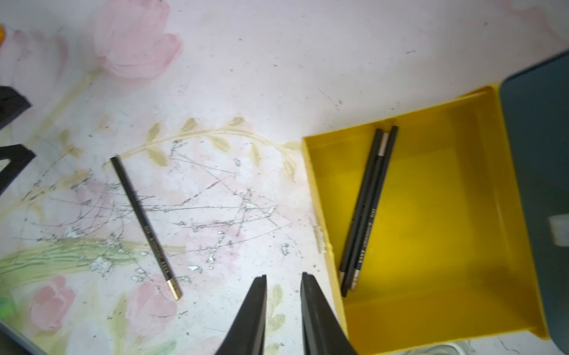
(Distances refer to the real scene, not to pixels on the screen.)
A straight line from the spot at (511, 45) to the spot at (345, 84) would be 188 millimetres long.
The spot at (319, 253) has a depth from the camera of 233 millimetres.
The distance between the camera and the spot at (62, 132) comes out to 247 millimetres.
